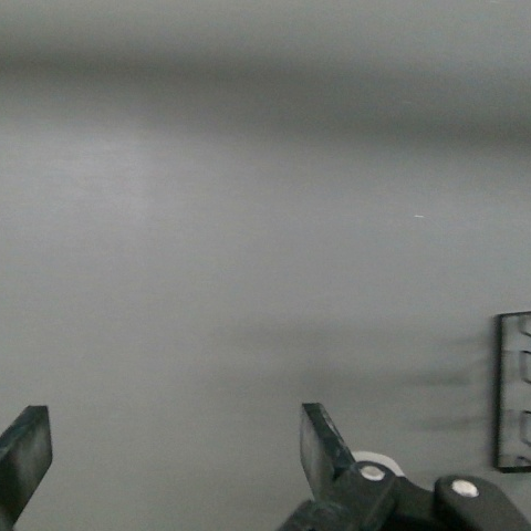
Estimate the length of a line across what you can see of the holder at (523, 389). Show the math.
True span ≈ 23.1 cm
Edges: (522, 312), (522, 471)
Span in pixels = 471 − 312 = 159 px
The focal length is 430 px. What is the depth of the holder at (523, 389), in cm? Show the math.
Depth = focal length × true span ÷ span in pixels = 430 × 23.1 ÷ 159 = 62.5 cm
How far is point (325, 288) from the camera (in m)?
0.59
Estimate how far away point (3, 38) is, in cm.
55.8
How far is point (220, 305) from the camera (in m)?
0.59
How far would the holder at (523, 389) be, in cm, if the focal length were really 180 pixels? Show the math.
Depth = focal length × true span ÷ span in pixels = 180 × 23.1 ÷ 159 = 26.2 cm
